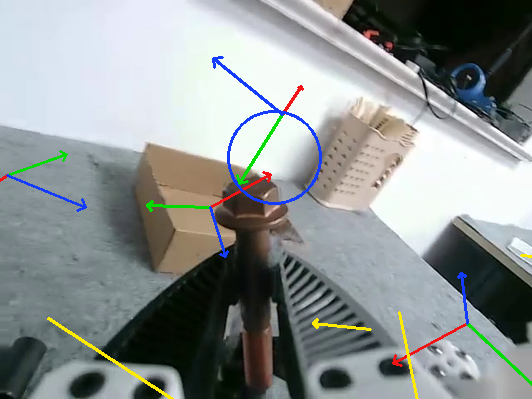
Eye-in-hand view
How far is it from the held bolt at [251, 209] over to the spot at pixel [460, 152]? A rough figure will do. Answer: 0.95 m
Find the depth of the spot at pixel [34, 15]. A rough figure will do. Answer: 0.36 m
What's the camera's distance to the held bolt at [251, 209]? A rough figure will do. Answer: 0.11 m
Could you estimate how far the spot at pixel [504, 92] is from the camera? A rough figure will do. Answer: 1.07 m
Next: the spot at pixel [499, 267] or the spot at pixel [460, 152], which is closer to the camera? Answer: the spot at pixel [460, 152]
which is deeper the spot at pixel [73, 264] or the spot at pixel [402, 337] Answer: the spot at pixel [402, 337]
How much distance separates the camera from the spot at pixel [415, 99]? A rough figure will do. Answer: 0.74 m
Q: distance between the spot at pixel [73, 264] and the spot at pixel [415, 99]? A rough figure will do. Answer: 0.68 m
